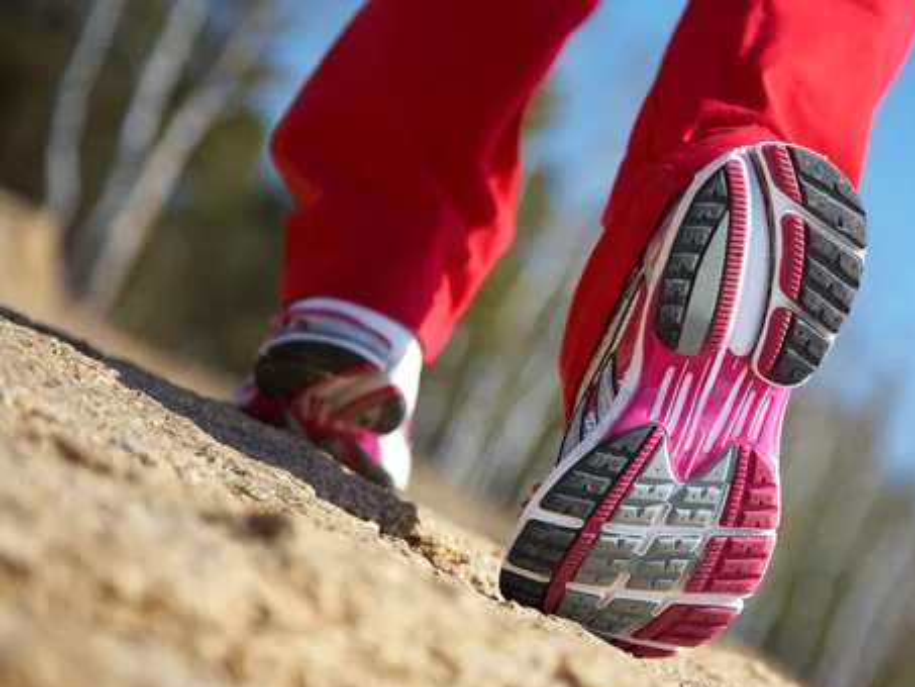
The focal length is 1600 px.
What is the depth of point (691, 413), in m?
0.770
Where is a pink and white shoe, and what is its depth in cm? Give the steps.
Pixel: (691, 407)
Opposite edges: (594, 633), (804, 152)
Size in the image = sqrt((804 - 594)**2 + (633 - 152)**2) = 525 px
True size ~ 25.2 cm
Depth = focal length * true size / size in the image = 1600 * 25.2 / 525 = 76.8 cm
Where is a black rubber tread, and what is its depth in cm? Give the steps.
Pixel: (689, 257)
Opposite edges: (661, 342), (722, 166)
Size in the image = sqrt((722 - 661)**2 + (342 - 166)**2) = 186 px
True size ~ 8.9 cm
Depth = focal length * true size / size in the image = 1600 * 8.9 / 186 = 76.6 cm
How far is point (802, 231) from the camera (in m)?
0.765
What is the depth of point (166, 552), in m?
0.523
